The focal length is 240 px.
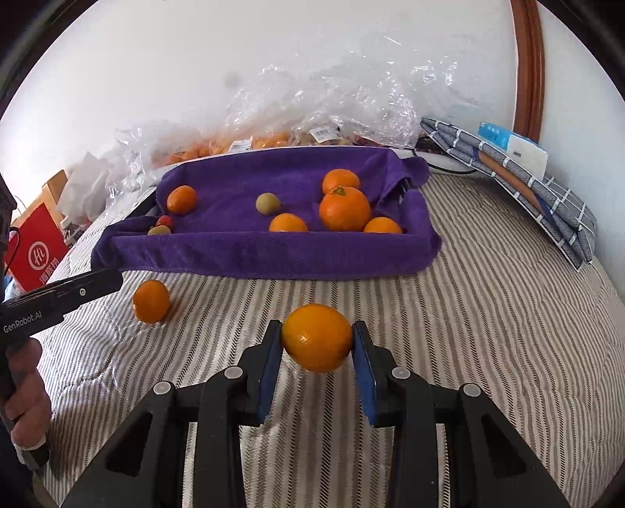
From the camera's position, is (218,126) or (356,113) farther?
(218,126)

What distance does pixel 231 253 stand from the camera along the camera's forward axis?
17.6cm

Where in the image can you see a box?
(528, 154)

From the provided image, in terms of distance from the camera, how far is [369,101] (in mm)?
330

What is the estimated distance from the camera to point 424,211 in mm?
181

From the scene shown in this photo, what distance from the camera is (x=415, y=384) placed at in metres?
0.070

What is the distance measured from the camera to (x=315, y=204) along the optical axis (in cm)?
24.3

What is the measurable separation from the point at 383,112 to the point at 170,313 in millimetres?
388

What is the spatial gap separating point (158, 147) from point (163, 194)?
0.536 feet

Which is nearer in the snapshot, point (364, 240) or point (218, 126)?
point (364, 240)

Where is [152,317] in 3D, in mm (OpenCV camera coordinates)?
(-128, 40, 153)

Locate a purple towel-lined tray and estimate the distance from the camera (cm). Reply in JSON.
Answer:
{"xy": [254, 250], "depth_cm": 17.2}

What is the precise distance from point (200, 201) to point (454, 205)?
0.327 m

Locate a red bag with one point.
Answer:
(35, 254)

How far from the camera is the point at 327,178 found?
0.798 feet

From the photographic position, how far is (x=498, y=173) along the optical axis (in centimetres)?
23.2

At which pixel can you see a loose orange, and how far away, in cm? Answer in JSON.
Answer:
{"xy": [151, 301], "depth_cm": 15.3}

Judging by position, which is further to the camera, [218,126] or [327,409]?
[218,126]

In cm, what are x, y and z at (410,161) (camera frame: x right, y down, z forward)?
(12.6, -14.1, 28.8)

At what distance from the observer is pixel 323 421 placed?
0.107 metres

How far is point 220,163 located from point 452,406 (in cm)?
39.0
